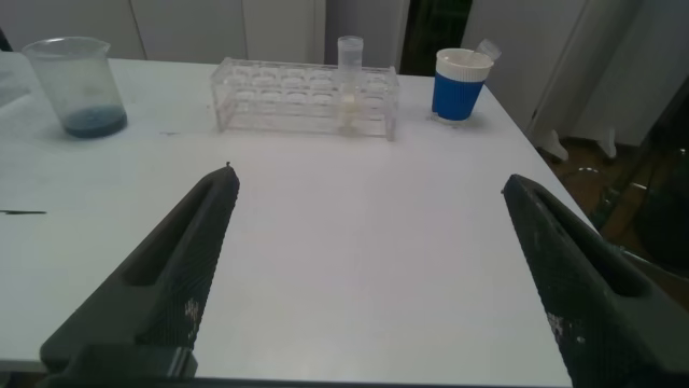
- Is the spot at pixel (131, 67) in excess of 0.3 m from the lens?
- yep
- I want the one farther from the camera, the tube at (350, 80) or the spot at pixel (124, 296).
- the tube at (350, 80)
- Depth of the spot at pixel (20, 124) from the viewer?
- around 46.3 cm
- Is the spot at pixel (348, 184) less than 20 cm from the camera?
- nope
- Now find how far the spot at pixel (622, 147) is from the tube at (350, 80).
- around 202.0 cm
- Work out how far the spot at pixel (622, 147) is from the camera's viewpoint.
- around 183.0 cm
